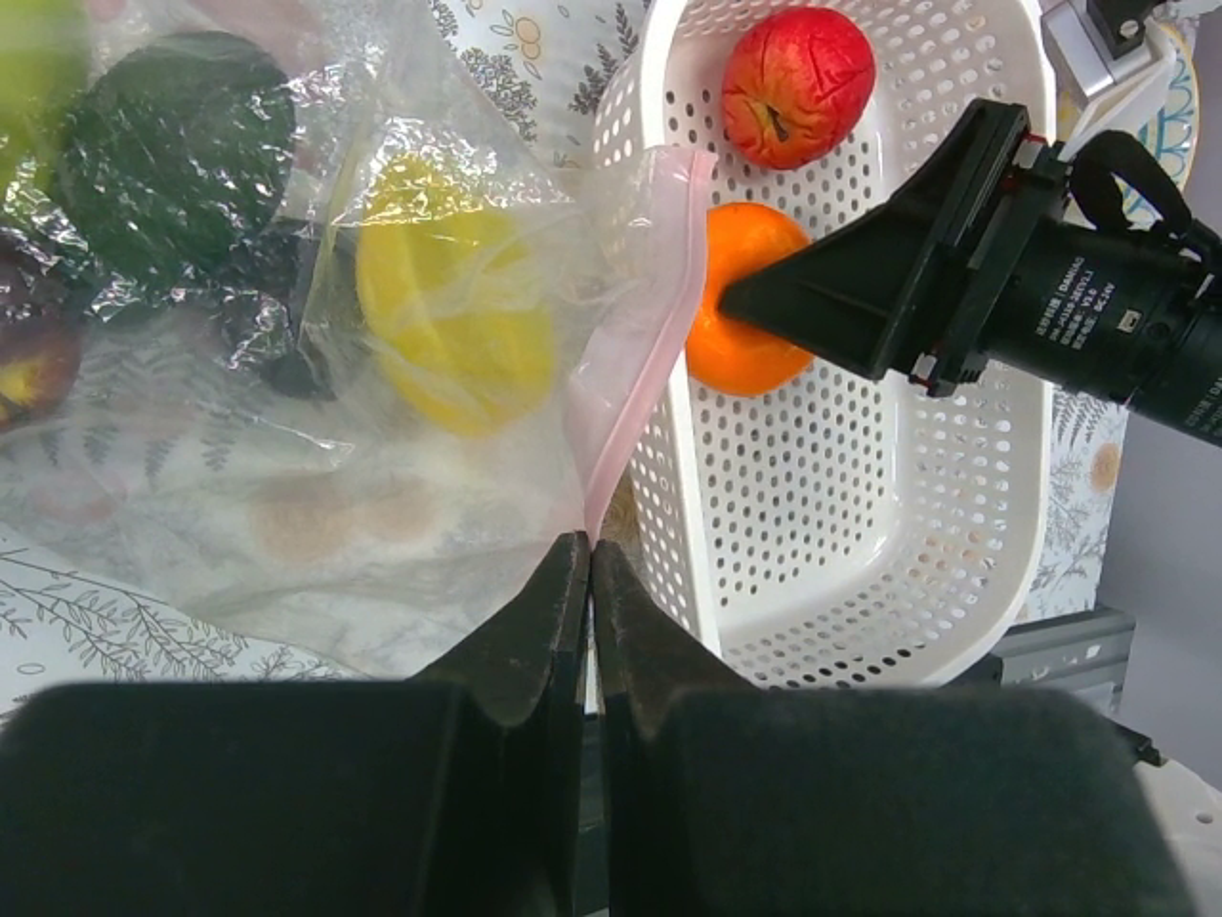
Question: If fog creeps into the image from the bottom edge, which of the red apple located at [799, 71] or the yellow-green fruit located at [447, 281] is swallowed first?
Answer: the yellow-green fruit

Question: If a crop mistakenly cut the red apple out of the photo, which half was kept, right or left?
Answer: left

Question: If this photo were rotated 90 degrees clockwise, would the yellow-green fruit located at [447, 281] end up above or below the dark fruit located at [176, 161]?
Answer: below

